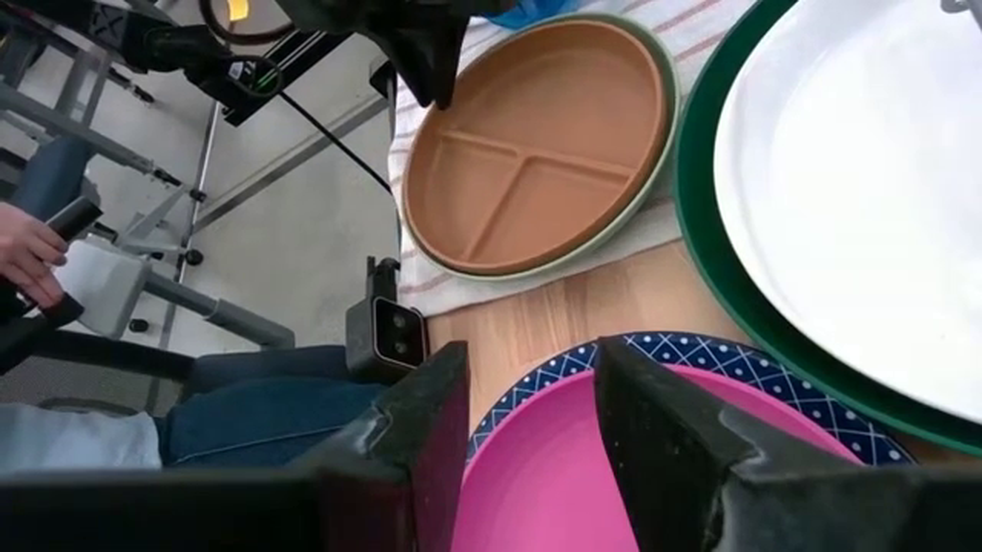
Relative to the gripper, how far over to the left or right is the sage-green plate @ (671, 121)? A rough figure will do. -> It comes to 9 centimetres right.
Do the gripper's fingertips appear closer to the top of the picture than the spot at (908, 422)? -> Yes.
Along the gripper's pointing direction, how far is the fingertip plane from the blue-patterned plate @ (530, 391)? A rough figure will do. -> Roughly 13 centimetres.
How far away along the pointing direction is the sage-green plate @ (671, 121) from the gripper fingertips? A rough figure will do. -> I'd say 18 centimetres.
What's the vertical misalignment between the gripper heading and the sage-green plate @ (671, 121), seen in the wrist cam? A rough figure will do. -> Around 4 centimetres up, I think.
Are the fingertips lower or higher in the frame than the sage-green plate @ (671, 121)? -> The fingertips are lower in the frame.
